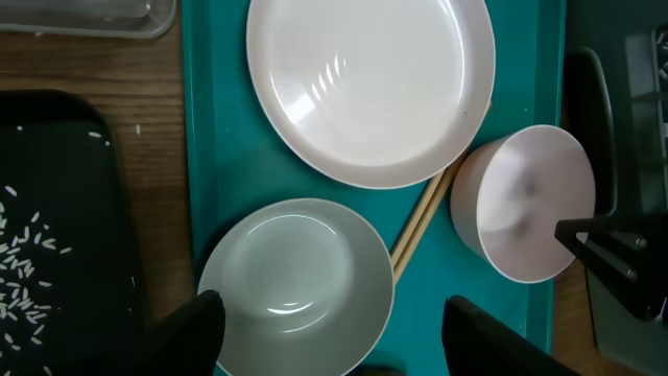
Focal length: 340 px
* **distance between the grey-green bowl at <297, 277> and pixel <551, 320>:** 24 cm
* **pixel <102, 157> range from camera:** 20 cm
